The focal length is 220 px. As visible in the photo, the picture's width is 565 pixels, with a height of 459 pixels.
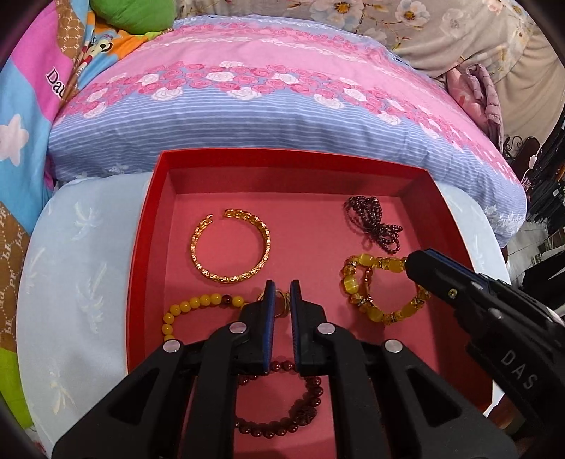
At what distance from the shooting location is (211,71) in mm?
230

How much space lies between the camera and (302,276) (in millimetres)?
155

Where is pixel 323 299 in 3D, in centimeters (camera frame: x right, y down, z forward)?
(2.9, 5.0, 15.0)

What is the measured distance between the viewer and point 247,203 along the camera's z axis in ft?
0.57

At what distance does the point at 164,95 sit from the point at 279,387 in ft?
0.97

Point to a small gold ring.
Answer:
(279, 306)

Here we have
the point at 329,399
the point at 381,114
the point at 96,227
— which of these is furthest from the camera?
the point at 381,114

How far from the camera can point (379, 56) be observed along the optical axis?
535 mm

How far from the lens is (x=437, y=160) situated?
0.853 feet

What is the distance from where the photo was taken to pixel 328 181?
181 mm

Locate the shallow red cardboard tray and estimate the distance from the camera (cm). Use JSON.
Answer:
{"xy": [456, 230], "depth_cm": 14.7}

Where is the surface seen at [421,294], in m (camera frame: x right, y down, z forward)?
(0.096, 0.045, 0.124)

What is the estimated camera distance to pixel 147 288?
0.10 m

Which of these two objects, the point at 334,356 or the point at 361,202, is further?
the point at 361,202

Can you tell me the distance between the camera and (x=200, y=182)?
0.16 metres

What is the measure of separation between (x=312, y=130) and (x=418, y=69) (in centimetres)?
100.7

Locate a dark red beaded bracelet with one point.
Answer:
[283, 420]

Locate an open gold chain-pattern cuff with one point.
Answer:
(231, 245)

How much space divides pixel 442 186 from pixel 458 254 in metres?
0.17

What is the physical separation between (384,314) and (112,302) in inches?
8.14

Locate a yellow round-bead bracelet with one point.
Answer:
(196, 304)

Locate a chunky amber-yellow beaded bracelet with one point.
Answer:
(385, 290)

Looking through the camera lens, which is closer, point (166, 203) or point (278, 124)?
point (166, 203)
